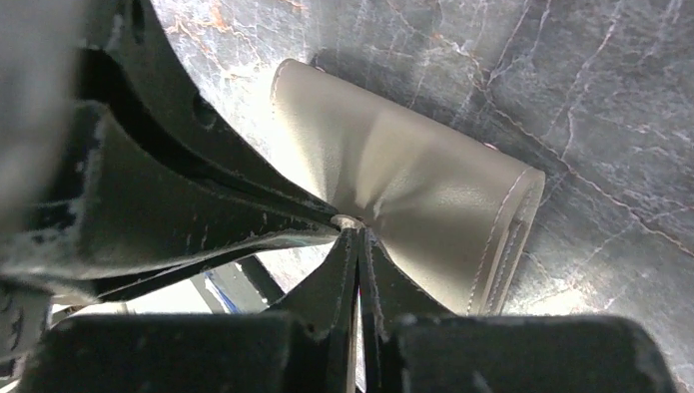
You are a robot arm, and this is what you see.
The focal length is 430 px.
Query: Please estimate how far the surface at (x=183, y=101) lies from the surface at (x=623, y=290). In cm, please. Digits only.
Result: 11.8
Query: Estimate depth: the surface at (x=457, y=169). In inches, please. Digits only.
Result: 4.7
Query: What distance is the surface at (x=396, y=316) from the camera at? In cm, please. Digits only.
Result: 7.5
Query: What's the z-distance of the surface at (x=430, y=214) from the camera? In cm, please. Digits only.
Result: 12.7
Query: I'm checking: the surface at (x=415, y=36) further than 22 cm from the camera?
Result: No.
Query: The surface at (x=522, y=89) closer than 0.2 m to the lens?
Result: Yes.
